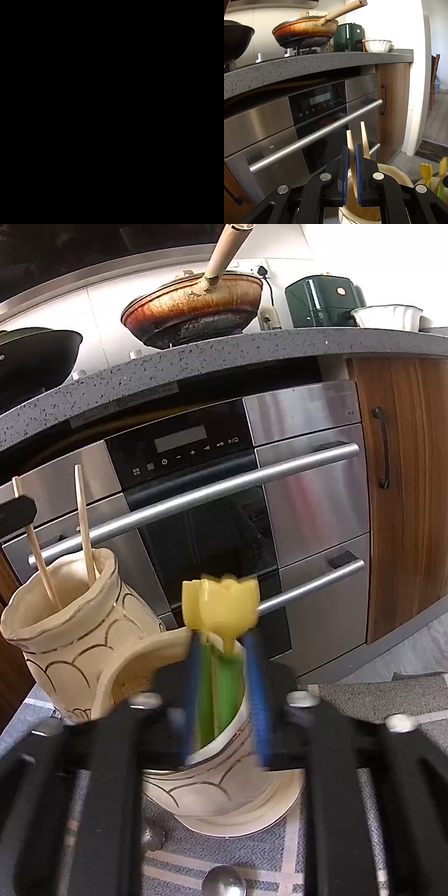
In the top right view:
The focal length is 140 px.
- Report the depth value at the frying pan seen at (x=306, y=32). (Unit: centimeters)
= 47.7
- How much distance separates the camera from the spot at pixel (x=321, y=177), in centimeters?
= 7.8
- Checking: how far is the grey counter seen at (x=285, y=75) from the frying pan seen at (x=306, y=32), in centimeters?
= 32.4
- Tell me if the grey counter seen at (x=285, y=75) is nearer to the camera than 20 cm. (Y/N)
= N
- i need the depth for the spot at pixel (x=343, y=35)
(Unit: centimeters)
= 88.0
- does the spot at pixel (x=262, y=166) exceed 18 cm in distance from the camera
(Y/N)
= Y
